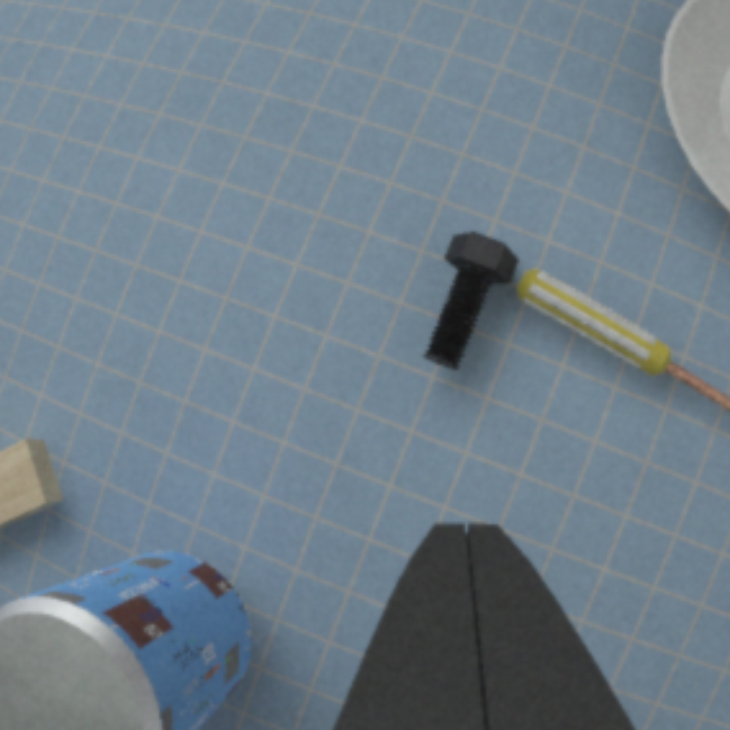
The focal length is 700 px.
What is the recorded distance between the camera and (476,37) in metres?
0.306

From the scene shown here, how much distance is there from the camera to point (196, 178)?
31.4 centimetres

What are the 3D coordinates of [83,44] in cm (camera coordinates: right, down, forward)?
(-15.3, -17.4, 33.3)

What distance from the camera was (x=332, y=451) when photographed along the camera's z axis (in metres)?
0.292

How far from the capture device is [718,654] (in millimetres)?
261

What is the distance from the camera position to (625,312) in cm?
28.3

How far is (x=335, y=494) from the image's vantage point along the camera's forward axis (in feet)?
0.951

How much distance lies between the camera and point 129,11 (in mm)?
332

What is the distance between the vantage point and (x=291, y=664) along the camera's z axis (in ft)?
0.932

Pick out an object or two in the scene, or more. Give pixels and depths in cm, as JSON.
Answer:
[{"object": "bolt", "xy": [469, 291], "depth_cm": 27.4}, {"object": "screwdriver", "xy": [625, 340], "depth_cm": 26.7}, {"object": "can", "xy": [106, 677], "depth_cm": 18.2}, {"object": "block", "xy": [1, 489], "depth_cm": 29.3}]

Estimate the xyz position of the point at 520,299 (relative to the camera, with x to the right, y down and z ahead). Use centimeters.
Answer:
(6.4, -2.7, 28.3)
